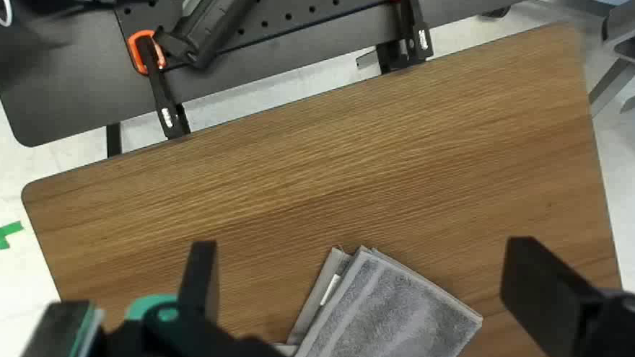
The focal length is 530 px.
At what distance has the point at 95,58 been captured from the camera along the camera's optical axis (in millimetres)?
543

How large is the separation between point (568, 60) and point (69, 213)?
0.576 m

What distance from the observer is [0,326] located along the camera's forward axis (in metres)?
1.261

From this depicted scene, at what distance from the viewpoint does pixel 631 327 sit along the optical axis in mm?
111

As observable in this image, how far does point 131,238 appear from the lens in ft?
1.871

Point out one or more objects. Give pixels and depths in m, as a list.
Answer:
- towel [390,312]: 0.618 m

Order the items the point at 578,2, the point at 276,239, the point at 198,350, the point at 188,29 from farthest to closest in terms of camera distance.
the point at 578,2 > the point at 276,239 > the point at 188,29 > the point at 198,350

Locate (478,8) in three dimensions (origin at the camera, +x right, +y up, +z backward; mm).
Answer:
(174, 185, -601)

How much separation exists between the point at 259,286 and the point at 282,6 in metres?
0.308

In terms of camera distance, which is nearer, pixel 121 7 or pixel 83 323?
pixel 83 323

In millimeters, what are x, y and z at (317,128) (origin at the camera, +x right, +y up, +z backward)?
(-1, 55, -588)

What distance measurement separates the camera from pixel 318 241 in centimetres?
60.2

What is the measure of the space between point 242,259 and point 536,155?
0.357 m

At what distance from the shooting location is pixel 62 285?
565 mm

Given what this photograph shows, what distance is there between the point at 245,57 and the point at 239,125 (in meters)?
0.073

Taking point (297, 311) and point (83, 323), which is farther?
point (297, 311)

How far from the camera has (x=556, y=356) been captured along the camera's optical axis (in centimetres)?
13.7

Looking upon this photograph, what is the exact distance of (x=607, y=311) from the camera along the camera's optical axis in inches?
4.70
